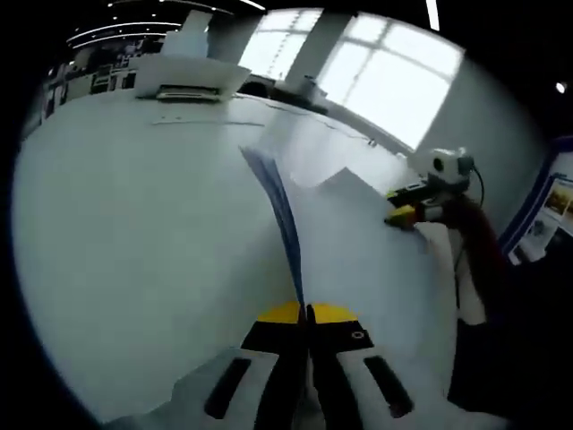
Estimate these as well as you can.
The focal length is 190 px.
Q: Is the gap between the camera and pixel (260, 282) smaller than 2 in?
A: No.
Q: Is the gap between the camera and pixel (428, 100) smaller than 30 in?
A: No.
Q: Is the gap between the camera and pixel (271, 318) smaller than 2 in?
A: No.
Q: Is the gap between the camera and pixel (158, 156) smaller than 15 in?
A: Yes.
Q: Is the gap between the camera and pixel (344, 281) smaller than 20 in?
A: Yes.
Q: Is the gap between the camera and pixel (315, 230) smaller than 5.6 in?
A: No.
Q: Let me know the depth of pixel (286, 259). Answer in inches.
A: Roughly 6.6 in.
